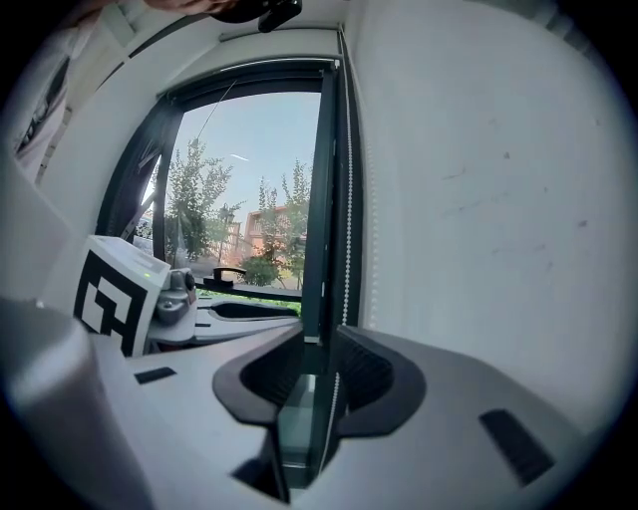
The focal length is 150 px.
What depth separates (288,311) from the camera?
0.163 metres

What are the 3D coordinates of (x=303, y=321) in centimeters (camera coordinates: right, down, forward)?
(-2.4, 10.8, 22.1)

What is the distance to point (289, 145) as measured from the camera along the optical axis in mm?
423

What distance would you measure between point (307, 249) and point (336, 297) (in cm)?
8.7

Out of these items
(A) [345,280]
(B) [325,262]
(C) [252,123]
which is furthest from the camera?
(C) [252,123]

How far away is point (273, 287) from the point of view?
18.50 inches

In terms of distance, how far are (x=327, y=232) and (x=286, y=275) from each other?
27.3 cm

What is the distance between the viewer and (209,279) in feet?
1.494

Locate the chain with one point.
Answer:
[348,230]

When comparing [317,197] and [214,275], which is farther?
[214,275]

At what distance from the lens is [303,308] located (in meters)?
0.224

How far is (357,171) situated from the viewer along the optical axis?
0.712 feet

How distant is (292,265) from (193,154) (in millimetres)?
576

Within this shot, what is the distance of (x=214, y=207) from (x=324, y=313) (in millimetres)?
489

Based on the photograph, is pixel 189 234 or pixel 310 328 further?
pixel 189 234

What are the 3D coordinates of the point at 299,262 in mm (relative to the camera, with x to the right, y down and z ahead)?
(-61, 32, 461)

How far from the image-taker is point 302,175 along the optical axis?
0.433m

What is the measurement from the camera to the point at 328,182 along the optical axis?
0.829 ft
